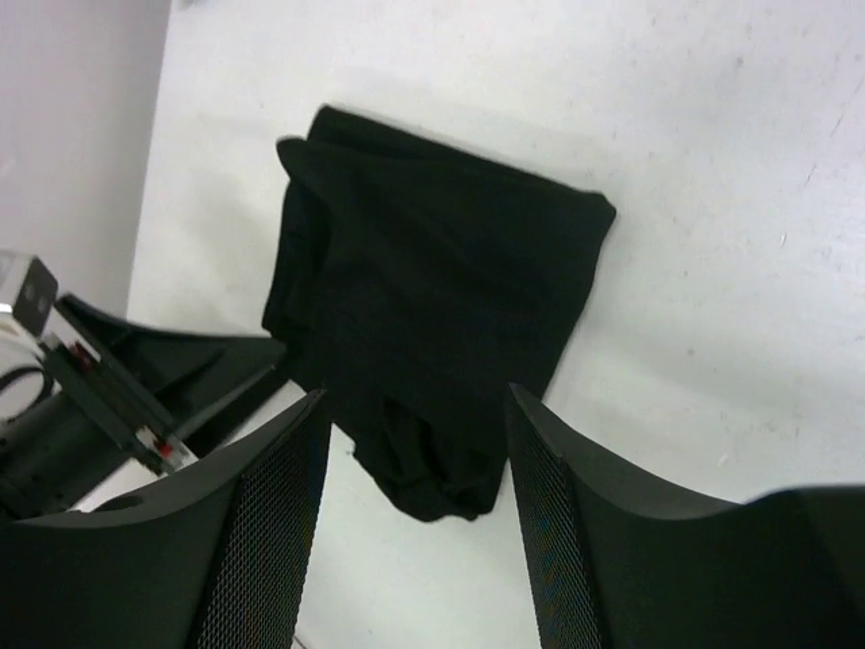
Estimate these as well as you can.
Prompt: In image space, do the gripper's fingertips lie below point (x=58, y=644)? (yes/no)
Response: no

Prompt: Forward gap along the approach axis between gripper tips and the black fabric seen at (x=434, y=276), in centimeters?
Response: 11.9 centimeters

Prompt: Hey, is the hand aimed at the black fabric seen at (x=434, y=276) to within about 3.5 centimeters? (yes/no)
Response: no

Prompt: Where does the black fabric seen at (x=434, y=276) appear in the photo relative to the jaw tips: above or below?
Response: above

